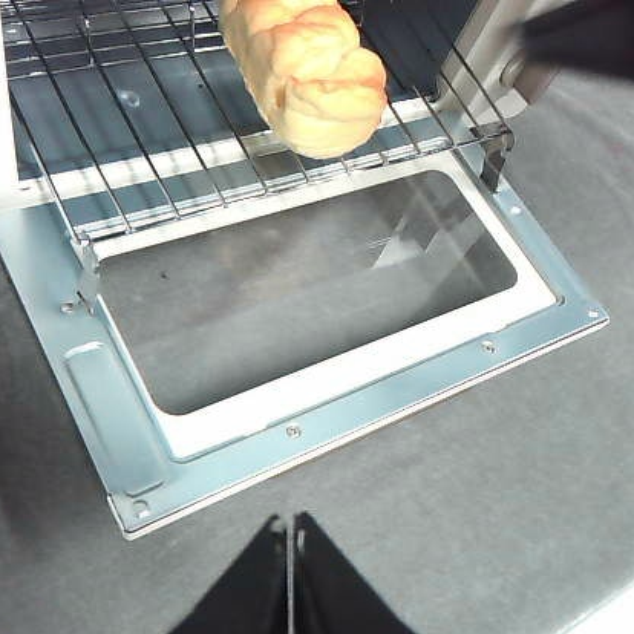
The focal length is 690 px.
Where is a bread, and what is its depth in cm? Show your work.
Position in the image: (308, 60)
Opposite edges: (251, 94), (359, 36)
Size in the image = sqrt((359 - 251)^2 + (94 - 36)^2) = 123 px
True size ≈ 5.5 cm
Depth = focal length * true size / size in the image = 690 * 5.5 / 123 = 30.9 cm
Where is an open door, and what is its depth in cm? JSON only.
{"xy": [340, 412], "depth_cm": 32.1}
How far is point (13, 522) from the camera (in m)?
0.300
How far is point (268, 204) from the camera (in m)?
0.407
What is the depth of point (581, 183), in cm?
50.9
